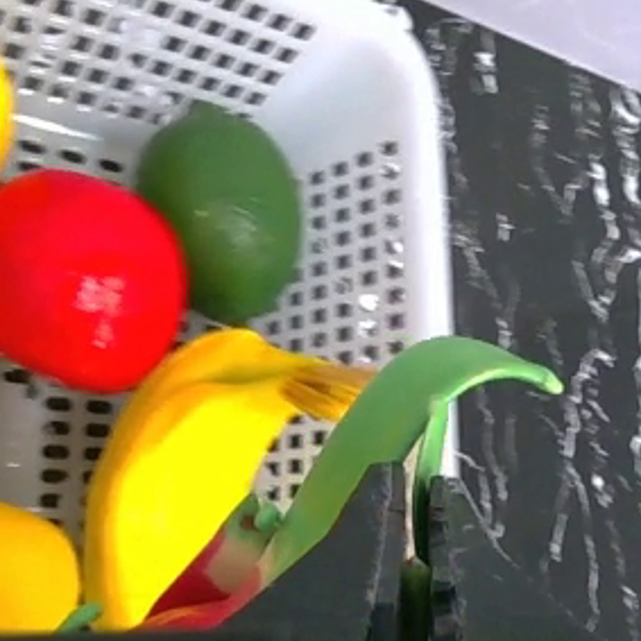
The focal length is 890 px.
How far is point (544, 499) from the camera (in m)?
0.508
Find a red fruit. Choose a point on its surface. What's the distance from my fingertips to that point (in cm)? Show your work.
Where the fingertips would meet: at (422, 499), depth: about 14.9 cm
Red fruit: at (64, 279), depth: about 28.3 cm
Ahead = object depth - fingertip depth = 28.3 - 14.9 = 13.4 cm
Right of the fingertips: about -11.7 cm
Down from the fingertips: about -5.3 cm
Distance = sqrt(ahead^2 + right^2 + down^2) = sqrt(13.4^2 + (-11.7)^2 + (-5.3)^2) = 18.6 cm
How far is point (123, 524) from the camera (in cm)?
28.1
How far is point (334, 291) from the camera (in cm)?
36.8
